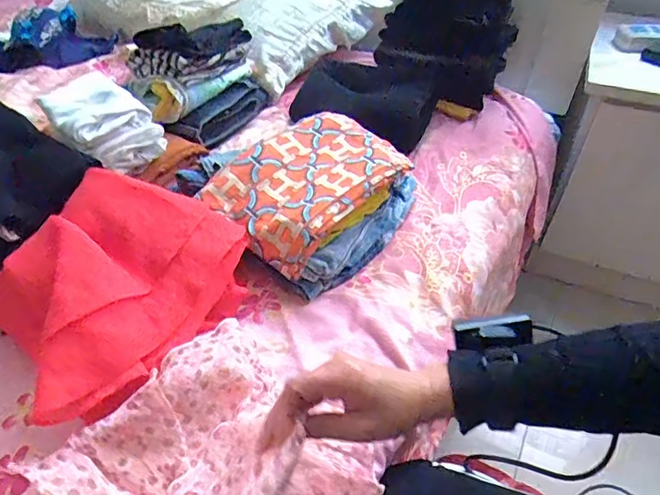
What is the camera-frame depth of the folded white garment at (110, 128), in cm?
70.0
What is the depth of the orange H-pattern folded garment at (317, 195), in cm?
68.6
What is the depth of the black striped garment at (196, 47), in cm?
81.0
